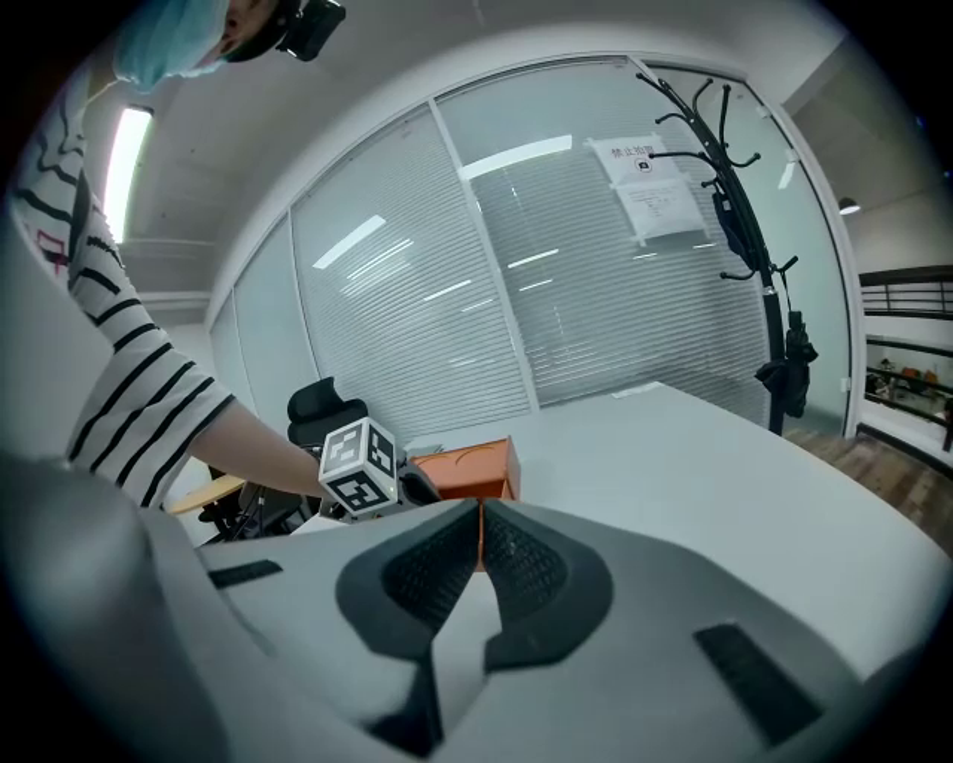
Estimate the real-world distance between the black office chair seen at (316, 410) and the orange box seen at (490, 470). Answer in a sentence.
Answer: Measured in 3D, the distance from the black office chair seen at (316, 410) to the orange box seen at (490, 470) is 100.0 centimetres.
